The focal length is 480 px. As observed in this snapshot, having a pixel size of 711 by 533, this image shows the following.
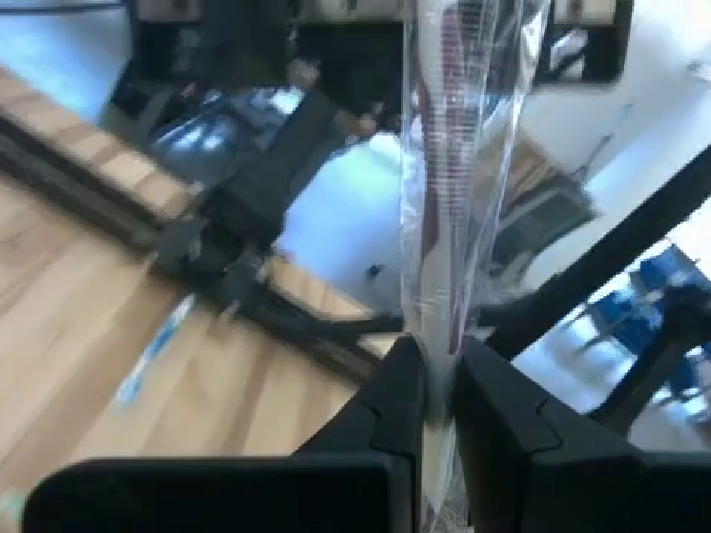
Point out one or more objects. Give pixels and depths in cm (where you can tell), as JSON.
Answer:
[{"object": "wrapped toothbrush", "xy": [436, 353], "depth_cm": 9.2}, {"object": "clear wrapper", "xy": [448, 163]}]

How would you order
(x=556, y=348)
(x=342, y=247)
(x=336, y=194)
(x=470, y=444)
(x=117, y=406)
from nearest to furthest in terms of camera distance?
(x=470, y=444) → (x=117, y=406) → (x=342, y=247) → (x=336, y=194) → (x=556, y=348)

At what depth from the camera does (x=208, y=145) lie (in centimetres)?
245.3

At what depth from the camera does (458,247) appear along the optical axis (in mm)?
89

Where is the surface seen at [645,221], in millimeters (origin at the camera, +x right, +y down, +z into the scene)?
(324, -51, 509)

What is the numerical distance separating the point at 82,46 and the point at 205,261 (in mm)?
2556

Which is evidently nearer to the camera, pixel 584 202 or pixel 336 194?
pixel 584 202

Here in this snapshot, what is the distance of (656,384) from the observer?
0.668 meters

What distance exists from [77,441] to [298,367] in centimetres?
26.5

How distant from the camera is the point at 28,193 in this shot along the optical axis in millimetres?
547

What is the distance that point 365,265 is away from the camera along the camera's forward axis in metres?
2.817

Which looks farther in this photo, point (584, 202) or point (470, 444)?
point (584, 202)

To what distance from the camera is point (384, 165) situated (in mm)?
4187

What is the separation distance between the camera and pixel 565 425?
6.3 centimetres

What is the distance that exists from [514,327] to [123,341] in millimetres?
444

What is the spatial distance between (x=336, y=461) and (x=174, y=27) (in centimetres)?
19.0

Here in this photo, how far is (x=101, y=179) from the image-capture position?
23.93 inches

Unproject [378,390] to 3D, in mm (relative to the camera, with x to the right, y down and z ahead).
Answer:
(4, 20, 77)
